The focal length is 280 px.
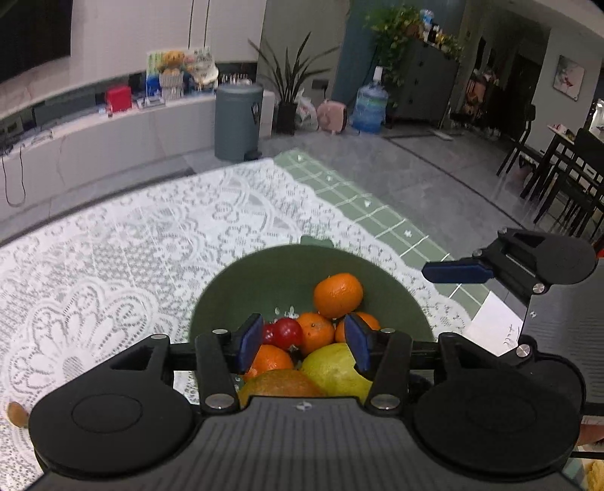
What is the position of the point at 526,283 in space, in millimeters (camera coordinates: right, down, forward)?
(123, 17, 119)

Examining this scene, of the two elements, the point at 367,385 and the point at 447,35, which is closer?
the point at 367,385

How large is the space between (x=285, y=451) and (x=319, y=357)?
18.5cm

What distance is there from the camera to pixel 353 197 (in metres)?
0.52

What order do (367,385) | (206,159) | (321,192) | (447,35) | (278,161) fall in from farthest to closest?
(447,35), (206,159), (278,161), (321,192), (367,385)

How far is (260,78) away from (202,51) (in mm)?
493

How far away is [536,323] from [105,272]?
0.42m

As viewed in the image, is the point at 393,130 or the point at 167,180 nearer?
the point at 167,180

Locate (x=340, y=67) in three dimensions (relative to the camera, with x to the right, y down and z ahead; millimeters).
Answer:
(317, -1561, 1992)

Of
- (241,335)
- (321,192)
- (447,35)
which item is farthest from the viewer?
(447,35)

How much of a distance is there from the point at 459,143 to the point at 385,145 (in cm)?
145.6

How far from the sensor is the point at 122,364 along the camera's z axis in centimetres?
7.1

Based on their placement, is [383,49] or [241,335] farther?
[383,49]

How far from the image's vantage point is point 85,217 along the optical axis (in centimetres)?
37.2

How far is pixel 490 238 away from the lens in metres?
1.32

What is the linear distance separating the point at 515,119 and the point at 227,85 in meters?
5.01

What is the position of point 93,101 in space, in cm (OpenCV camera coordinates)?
(-119.2, -85.4, 109.0)

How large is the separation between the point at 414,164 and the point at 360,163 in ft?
1.61

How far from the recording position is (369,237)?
0.44 metres

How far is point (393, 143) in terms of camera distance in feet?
7.08

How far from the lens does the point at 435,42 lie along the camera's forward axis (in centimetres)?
221.3

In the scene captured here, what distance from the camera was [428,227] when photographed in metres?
1.27

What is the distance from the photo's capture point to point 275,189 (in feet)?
1.65
